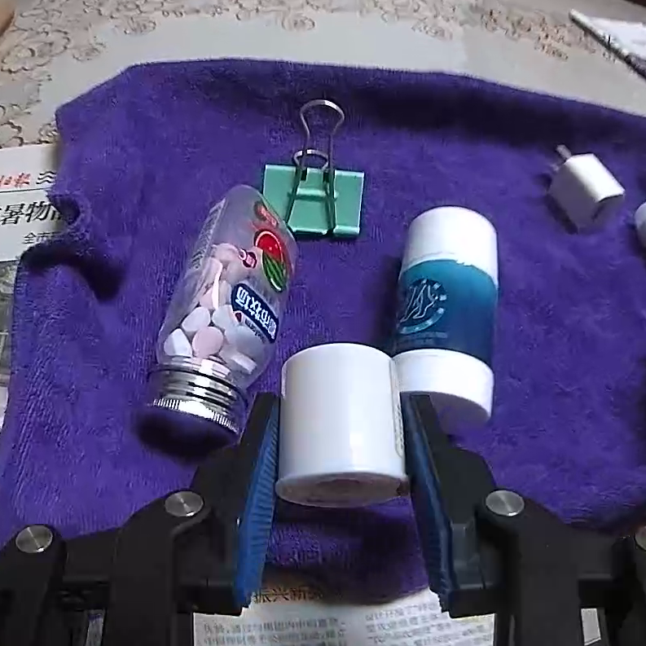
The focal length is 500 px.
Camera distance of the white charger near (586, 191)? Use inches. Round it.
9
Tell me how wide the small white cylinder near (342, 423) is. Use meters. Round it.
0.03
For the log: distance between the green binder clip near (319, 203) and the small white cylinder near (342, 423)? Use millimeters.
118
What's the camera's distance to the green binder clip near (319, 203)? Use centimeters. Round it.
20
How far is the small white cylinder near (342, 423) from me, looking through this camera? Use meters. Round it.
0.10
